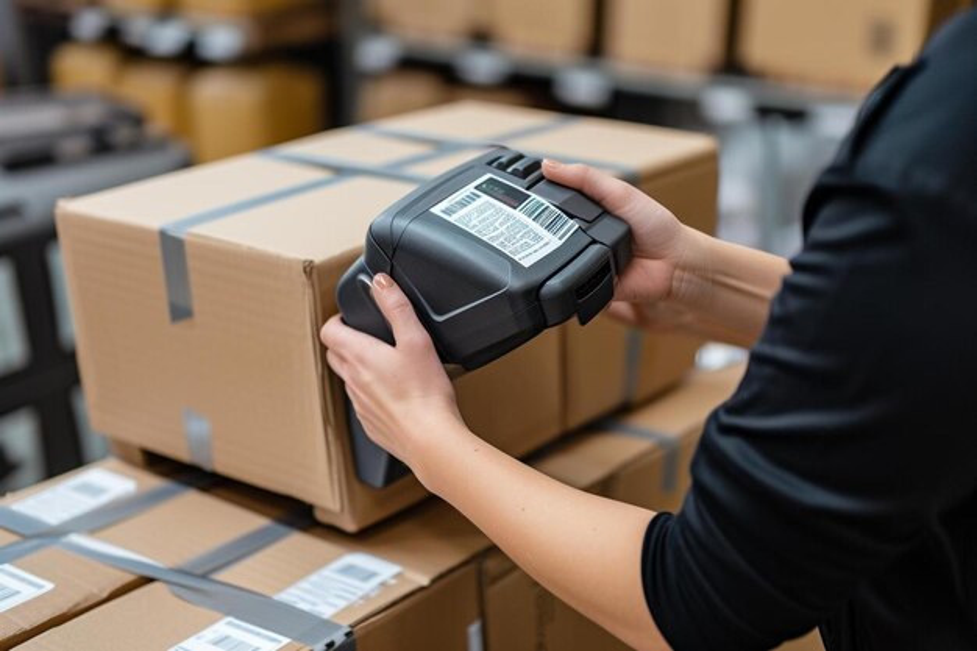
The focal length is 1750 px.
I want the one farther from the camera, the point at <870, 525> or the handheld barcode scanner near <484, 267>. the handheld barcode scanner near <484, 267>
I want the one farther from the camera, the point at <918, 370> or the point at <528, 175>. the point at <528, 175>
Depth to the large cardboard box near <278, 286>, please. 1.42 m
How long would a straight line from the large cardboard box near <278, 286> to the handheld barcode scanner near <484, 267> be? 0.20 m
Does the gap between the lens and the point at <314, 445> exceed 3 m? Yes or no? no
